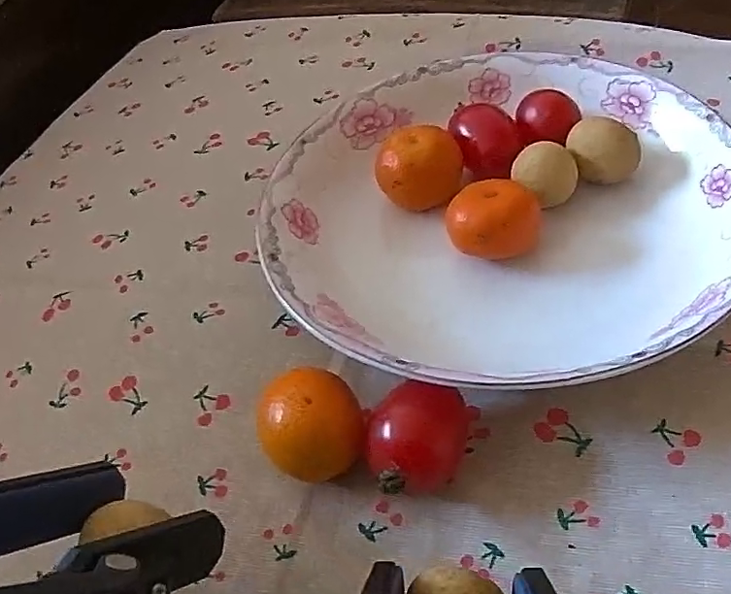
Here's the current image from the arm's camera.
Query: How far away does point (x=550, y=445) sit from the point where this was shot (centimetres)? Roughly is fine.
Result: 22 centimetres
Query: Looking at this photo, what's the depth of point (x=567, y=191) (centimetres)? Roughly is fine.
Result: 27 centimetres
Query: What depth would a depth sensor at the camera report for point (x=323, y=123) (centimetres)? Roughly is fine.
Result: 30 centimetres
